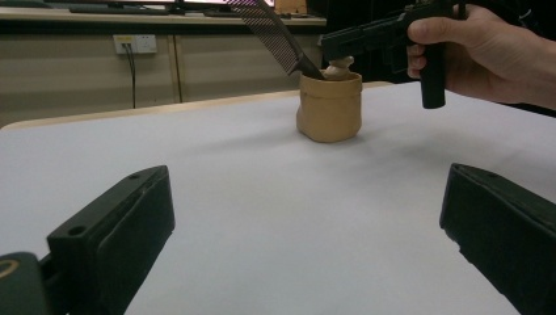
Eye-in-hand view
Compared to the spot at pixel 315,267, how much farther from the lens is the comb at 276,36?
5.2 in
In terms of distance from the camera, does the spot at pixel 78,68 exceed the cup at 331,105? Return a boolean.
true
For this image, determine the depth of the spot at pixel 70,36.
45.8 in
What's the depth of the spot at pixel 439,155 in this frame?
13.5 in
